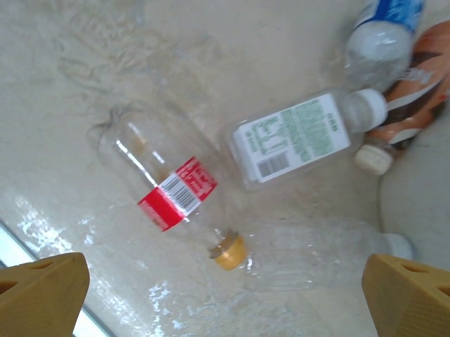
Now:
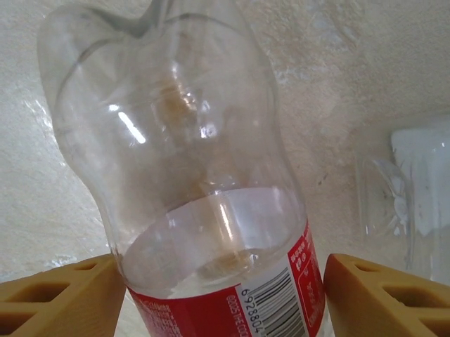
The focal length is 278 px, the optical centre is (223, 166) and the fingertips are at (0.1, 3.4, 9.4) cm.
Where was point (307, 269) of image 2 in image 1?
[190, 176]
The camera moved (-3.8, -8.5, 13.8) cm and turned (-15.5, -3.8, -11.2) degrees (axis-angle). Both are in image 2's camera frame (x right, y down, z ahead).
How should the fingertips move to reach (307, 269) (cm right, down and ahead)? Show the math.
In image 1: (190, 176)
Lens distortion: small
Without the rotation = (190, 176) rotated by (15.5, 3.8, 11.2) degrees = (214, 95)
Disparity in y = 95 - 269 = -174 px
Pixels from centre = 95 - 166 = -71 px
Depth = (focal length * move down - pixels from centre * move ahead) / disparity = (278 * (-8.5) - (-71) * 13.8) / (-174) = (-2363 - (-979.8)) / (-174) = -1383.2 / (-174) = 7.9 cm
Right of the camera = (x - centre x) * depth / focal length = (307 - 223) * 7.9 / 278 = 2.4 cm
Down from the camera = (y - centre y) * depth / focal length = (269 - 166) * 7.9 / 278 = 2.9 cm
From the fingertips = (right, down, depth) - fingertips = (2.4, 2.9, 7.9) - (0.1, 3.4, 9.4) = (2.3, -0.5, -1.5) cm
Between the fingers? maybe
